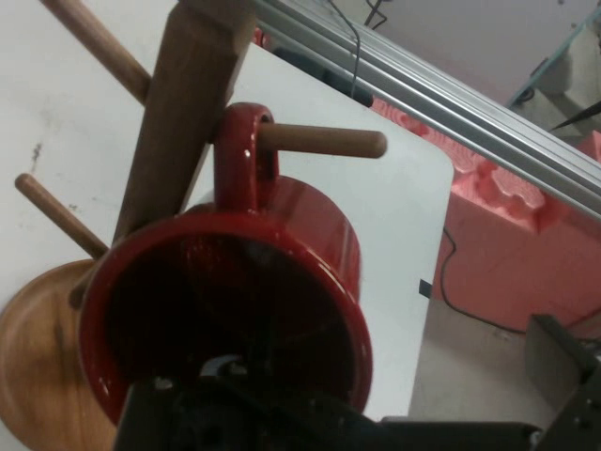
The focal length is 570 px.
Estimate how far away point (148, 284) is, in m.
0.22
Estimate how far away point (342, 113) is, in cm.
64.9
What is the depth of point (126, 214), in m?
0.22
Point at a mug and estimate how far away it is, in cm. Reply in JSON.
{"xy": [184, 295], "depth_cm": 23.9}
